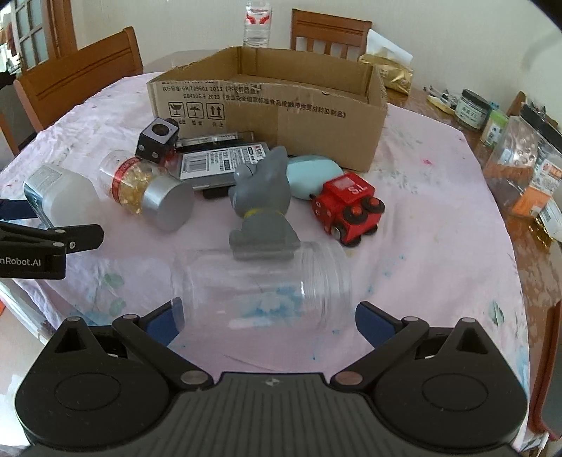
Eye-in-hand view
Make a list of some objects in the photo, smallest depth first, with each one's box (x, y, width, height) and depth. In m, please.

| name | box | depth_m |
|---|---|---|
| gray cat figurine | [229, 146, 71, 112] | 0.164 |
| clear plastic jar | [99, 150, 96, 81] | 0.170 |
| red toy truck | [312, 173, 73, 74] | 0.186 |
| cardboard box | [147, 47, 240, 125] | 0.206 |
| light blue oval object | [287, 155, 57, 45] | 0.215 |
| glass jar with lid | [455, 89, 35, 42] | 0.370 |
| gold tissue pack | [359, 54, 54, 41] | 0.443 |
| wooden chair | [290, 9, 82, 50] | 0.909 |

